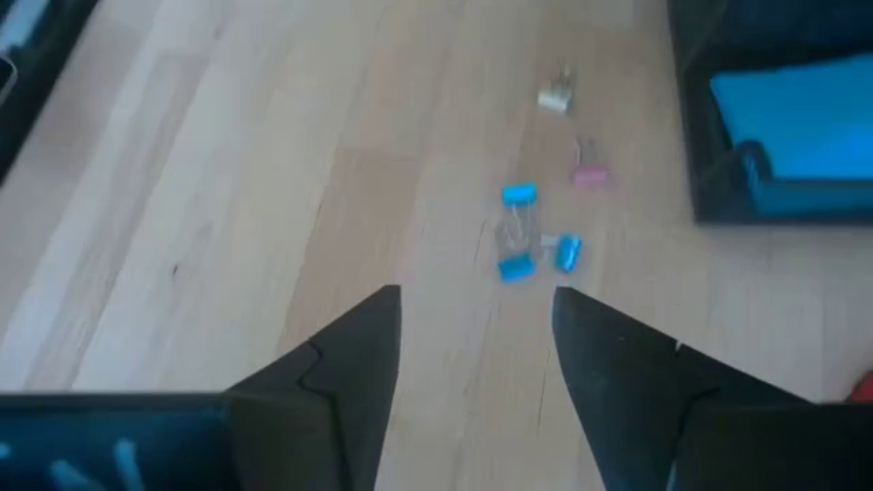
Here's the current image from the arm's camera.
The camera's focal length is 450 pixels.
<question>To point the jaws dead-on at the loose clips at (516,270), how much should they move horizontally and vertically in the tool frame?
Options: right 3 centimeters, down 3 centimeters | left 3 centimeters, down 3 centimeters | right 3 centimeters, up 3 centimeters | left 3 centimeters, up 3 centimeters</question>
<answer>right 3 centimeters, down 3 centimeters</answer>
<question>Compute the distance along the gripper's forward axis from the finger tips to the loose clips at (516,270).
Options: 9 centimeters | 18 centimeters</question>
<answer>9 centimeters</answer>
